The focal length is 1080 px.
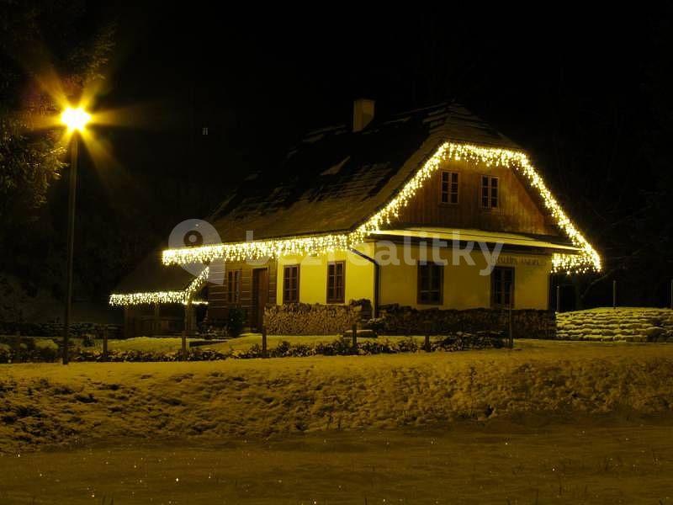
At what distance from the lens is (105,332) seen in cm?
2389

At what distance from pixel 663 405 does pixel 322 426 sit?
737cm

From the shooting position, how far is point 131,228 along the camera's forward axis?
185 ft

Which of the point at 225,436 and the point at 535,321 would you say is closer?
the point at 225,436

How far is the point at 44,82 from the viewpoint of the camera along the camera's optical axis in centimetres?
2808

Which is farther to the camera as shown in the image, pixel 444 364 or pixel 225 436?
pixel 444 364

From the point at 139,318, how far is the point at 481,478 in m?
28.0

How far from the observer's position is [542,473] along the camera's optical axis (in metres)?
14.0

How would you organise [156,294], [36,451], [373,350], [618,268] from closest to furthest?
[36,451] < [373,350] < [156,294] < [618,268]

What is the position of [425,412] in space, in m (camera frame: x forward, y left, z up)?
(19.55, -1.61, -2.91)

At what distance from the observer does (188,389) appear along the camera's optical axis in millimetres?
18938

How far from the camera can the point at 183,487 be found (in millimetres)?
12586

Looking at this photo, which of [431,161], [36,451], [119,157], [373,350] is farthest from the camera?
[119,157]

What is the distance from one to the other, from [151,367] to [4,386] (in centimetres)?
354

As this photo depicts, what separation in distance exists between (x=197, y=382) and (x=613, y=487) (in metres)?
8.66

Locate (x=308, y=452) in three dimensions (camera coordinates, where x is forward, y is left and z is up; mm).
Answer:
(16000, 418, -2966)

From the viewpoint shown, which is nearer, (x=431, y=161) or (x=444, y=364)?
(x=444, y=364)

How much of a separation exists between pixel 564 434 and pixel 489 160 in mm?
17629

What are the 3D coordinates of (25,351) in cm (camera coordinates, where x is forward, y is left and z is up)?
(2441, 704, -224)

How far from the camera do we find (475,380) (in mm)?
21391

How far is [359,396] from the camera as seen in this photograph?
783 inches

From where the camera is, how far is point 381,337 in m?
29.4

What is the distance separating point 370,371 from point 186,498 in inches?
376
